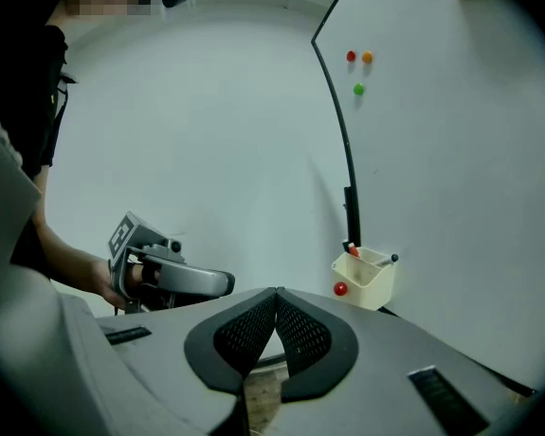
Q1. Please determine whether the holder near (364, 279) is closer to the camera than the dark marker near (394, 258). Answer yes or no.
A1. no

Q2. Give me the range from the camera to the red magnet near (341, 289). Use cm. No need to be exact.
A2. 26 centimeters

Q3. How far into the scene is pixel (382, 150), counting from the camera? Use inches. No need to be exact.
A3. 9 inches

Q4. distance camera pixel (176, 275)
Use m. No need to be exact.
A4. 0.12 meters

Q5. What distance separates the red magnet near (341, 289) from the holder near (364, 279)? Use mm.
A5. 58 millimeters

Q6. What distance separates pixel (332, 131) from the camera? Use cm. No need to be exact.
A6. 75 centimeters

